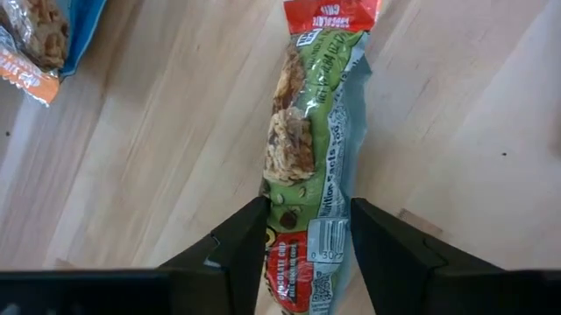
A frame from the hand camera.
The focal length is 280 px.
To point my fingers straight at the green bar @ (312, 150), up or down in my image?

up

